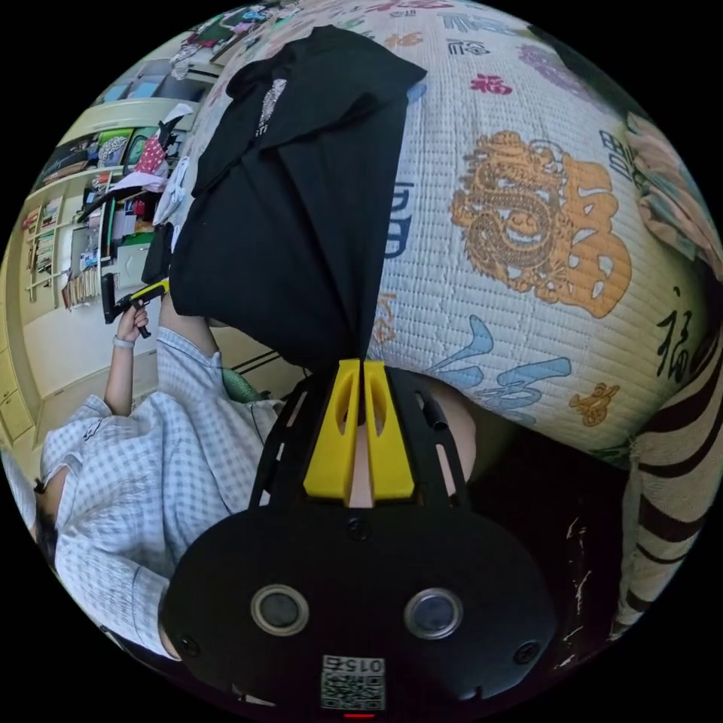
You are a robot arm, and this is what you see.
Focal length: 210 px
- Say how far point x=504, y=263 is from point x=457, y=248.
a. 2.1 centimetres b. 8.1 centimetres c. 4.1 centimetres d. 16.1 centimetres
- c.
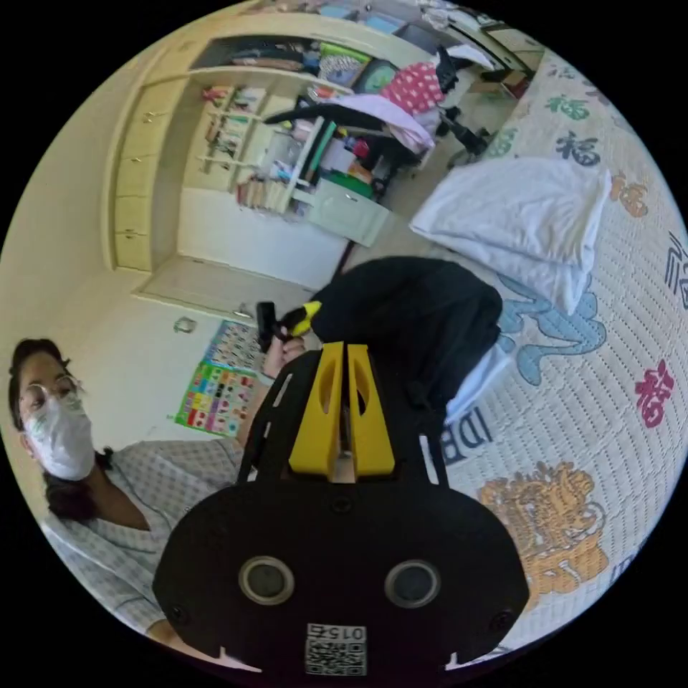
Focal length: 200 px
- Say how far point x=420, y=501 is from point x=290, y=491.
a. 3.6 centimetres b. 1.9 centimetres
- a.
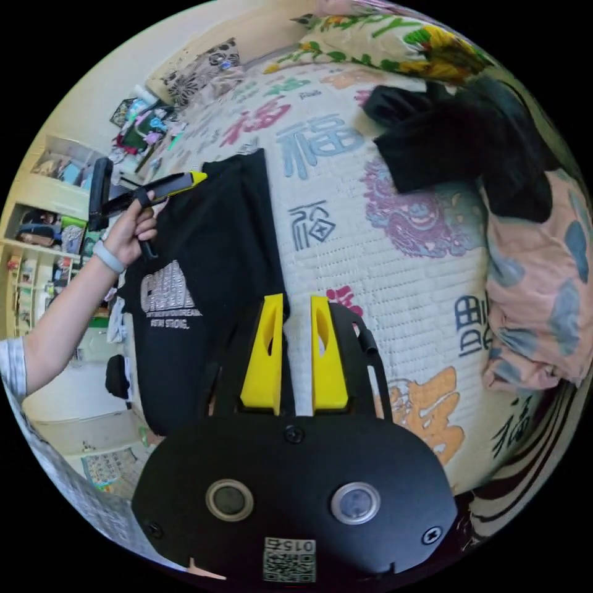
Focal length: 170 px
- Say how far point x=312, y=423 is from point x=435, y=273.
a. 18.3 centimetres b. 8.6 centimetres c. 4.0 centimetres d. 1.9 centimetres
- a.
